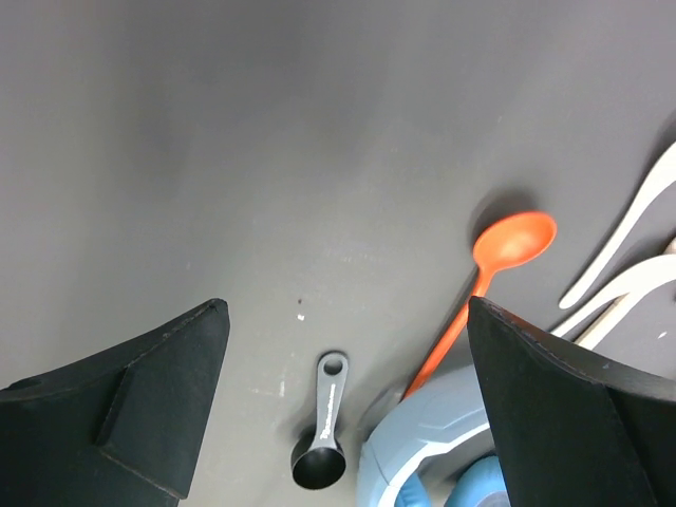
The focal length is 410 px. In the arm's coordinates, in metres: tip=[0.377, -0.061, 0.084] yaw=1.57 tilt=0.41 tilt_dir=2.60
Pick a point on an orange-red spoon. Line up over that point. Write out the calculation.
Orange-red spoon: pixel (514, 240)
Going straight down, the gripper lands at: (317, 226)
Offset right in the image ≈ 0.102 m
Offset up in the image ≈ -0.012 m
Image right, in the arm's axes = (cos(yaw), sin(yaw)) = (cos(1.57), sin(1.57)) = (0.001, 1.000)
Image up, in the arm's axes = (-sin(yaw), cos(yaw)) = (-1.000, 0.001)
Move = offset right · image right + offset up · image up = 0.102 · (0.001, 1.000) + (-0.012) · (-1.000, 0.001) = (0.012, 0.102) m
Target = tip + move = (0.377, -0.061) + (0.012, 0.102) = (0.389, 0.041) m
Distance to move = √(0.012² + 0.102²) = 0.103 m
Already lined up (within 0.02 m)? 0.103 ≥ 0.02, so no
